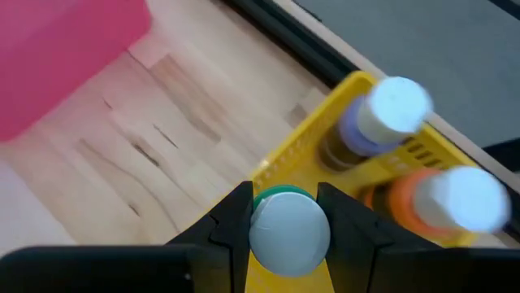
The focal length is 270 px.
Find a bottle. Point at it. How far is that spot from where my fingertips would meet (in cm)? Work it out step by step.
Where the fingertips would meet: pixel (286, 193), depth ≈ 10.9 cm
Bottle: pixel (383, 117), depth ≈ 11.9 cm
Forward = object depth - fingertip depth = 11.9 - 10.9 = 1.0 cm
Right of the fingertips ≈ 4.5 cm
Down from the fingertips ≈ -3.2 cm
Distance = √(forward² + right² + down²) = √(1.0² + 4.5² + (-3.2)²) = 5.6 cm
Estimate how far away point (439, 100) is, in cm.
106.9
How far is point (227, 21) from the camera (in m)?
0.246
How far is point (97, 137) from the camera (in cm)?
21.7
